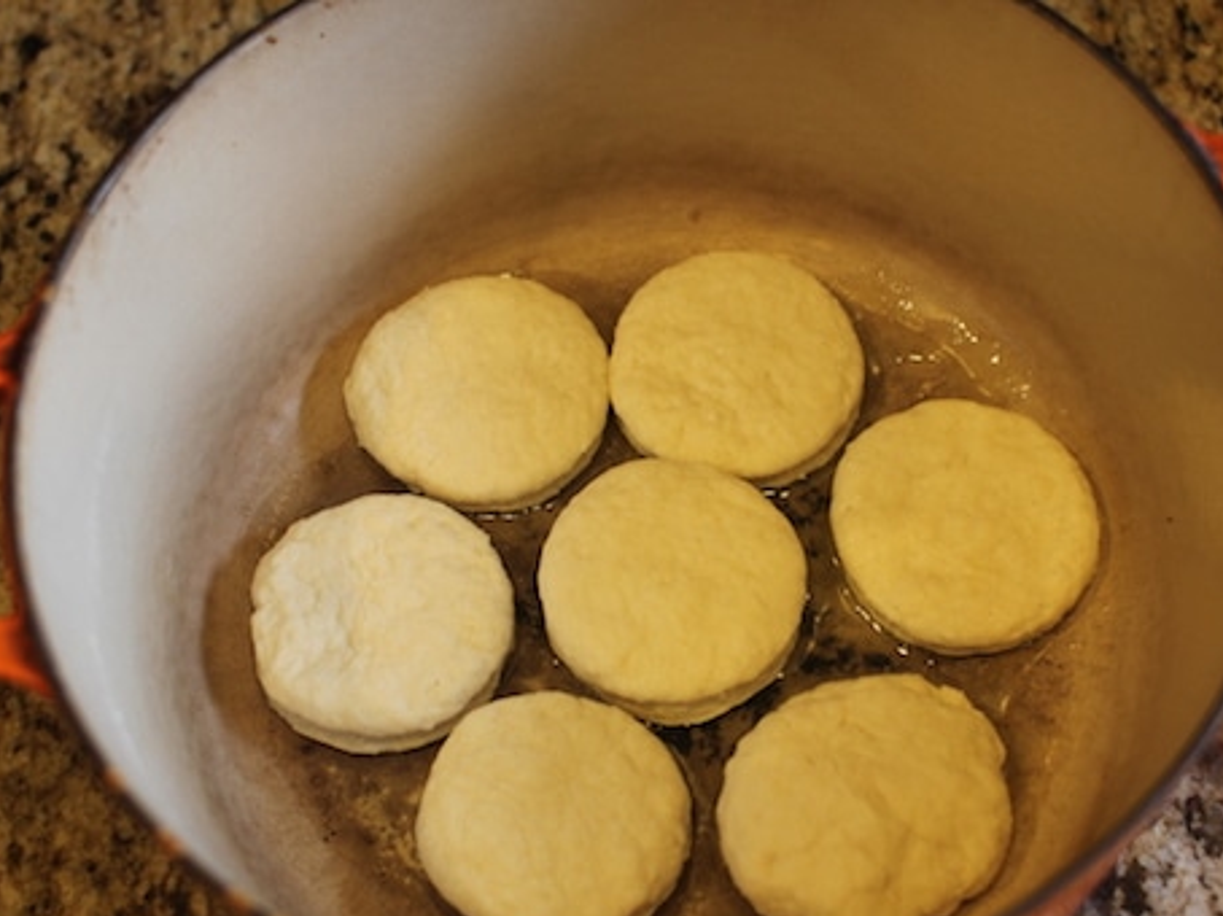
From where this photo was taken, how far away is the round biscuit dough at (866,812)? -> The distance between the camera and the round biscuit dough at (866,812) comes out to 53.4cm.
